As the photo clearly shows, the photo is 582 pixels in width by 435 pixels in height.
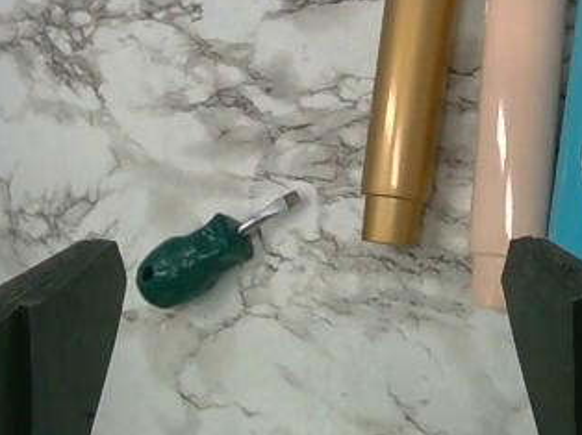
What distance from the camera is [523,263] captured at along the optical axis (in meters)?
0.137

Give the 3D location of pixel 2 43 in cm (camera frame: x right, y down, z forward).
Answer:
(-21.8, -13.3, 55.6)

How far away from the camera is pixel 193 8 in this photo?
44.1 centimetres

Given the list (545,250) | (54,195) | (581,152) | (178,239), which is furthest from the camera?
(54,195)

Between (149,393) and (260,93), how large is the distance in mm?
174

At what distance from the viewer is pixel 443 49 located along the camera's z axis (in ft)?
1.030

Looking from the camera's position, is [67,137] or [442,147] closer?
[442,147]

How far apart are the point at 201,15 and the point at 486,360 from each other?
26.3 centimetres

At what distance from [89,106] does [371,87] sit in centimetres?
21.2

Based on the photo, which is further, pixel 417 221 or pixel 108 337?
pixel 417 221

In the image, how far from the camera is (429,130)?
312mm

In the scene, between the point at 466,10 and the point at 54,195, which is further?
the point at 54,195

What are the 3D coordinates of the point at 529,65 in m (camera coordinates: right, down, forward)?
(0.094, -0.060, 0.279)

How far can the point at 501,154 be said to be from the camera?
0.279m

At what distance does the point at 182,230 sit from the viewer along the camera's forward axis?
0.415m

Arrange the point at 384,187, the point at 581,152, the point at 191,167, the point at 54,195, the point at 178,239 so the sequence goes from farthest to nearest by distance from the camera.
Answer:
the point at 54,195 → the point at 191,167 → the point at 178,239 → the point at 384,187 → the point at 581,152

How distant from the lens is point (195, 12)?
43.9 centimetres

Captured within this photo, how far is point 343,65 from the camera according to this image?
37.0 centimetres

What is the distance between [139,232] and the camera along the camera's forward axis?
1.427 ft

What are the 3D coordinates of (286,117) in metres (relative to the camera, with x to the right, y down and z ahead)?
(-0.002, -0.054, 0.385)

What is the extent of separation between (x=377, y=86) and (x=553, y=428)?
0.224 meters

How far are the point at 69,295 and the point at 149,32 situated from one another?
1.197 ft

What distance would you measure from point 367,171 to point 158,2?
0.217 m
